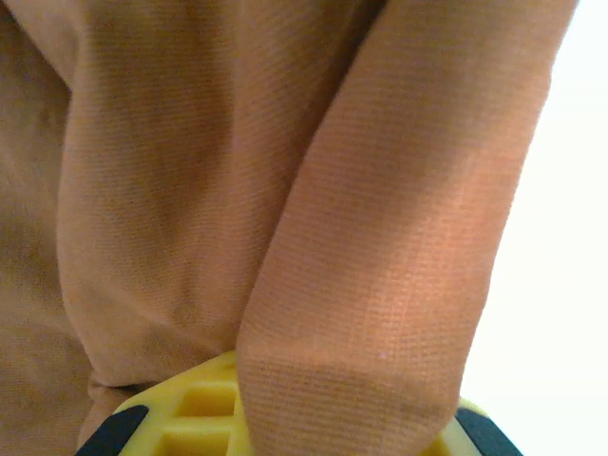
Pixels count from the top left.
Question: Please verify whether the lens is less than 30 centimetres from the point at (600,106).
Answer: Yep

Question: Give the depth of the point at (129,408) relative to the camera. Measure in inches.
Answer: 2.5 inches.

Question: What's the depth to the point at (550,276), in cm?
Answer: Close to 12.3 centimetres.

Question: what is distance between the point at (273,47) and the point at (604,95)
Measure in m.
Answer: Roughly 0.111 metres.

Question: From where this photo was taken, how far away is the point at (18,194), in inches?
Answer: 4.2 inches or so.

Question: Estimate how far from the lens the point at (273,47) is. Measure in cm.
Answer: About 6.5 centimetres from the camera.

